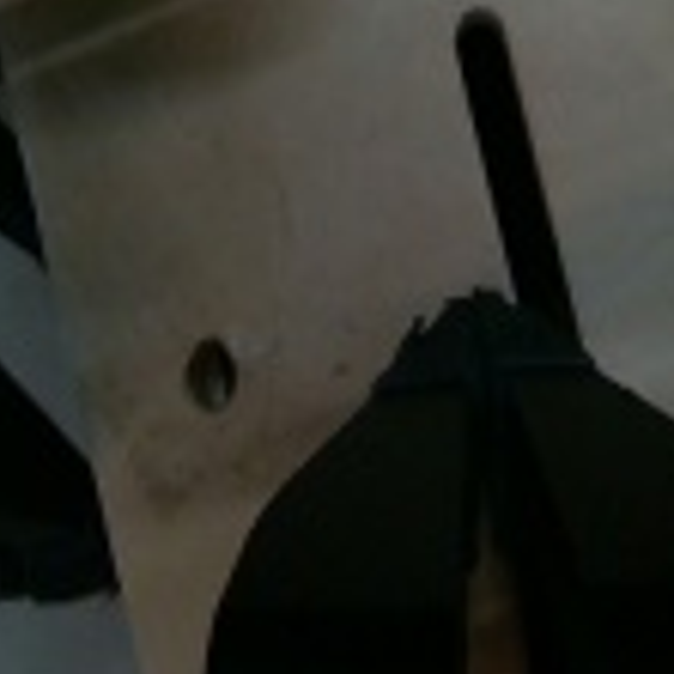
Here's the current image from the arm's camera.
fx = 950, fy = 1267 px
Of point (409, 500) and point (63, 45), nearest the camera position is point (409, 500).
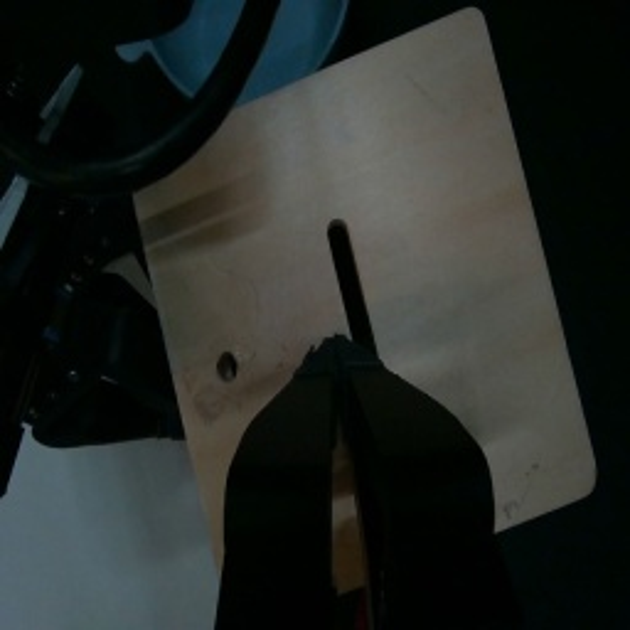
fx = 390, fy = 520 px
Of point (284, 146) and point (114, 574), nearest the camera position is point (284, 146).
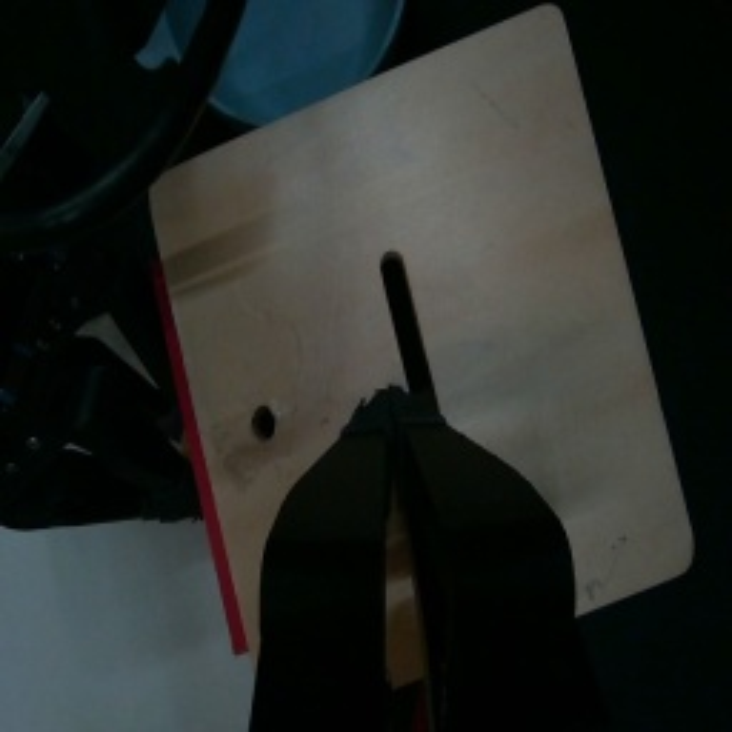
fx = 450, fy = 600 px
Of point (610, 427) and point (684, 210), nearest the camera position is point (610, 427).
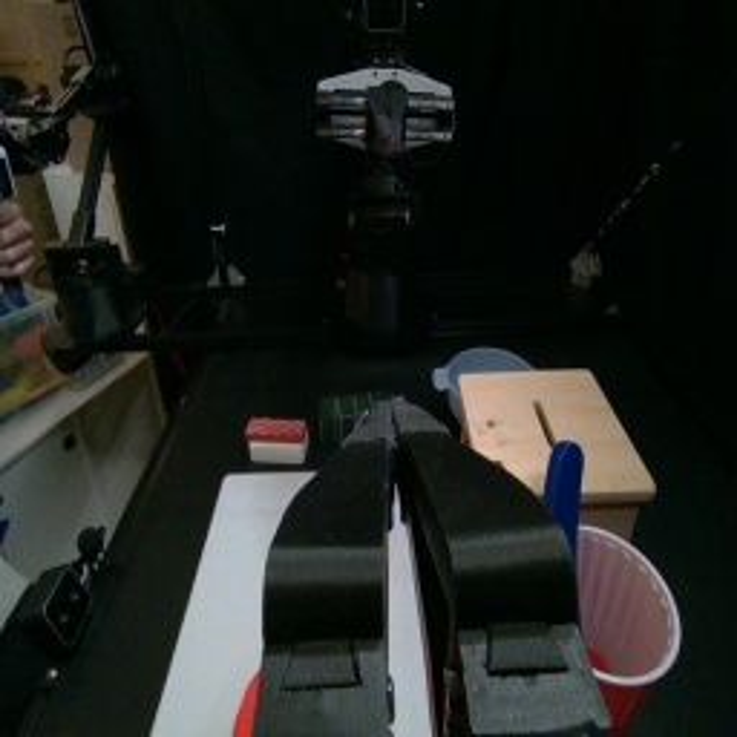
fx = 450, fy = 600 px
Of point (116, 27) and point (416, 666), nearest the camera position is point (416, 666).
